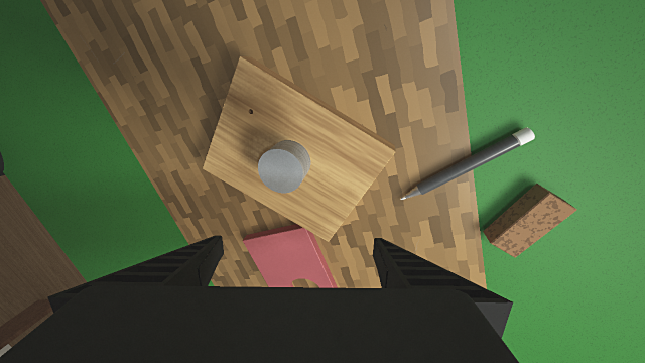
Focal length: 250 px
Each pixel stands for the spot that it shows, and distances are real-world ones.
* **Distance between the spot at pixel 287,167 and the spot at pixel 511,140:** 168 millimeters
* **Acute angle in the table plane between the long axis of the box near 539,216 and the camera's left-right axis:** 62°
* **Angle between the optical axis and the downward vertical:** 27°
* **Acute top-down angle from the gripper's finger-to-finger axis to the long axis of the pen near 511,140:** 39°
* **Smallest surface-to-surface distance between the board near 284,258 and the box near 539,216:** 158 millimeters
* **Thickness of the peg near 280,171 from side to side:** 37 millimeters
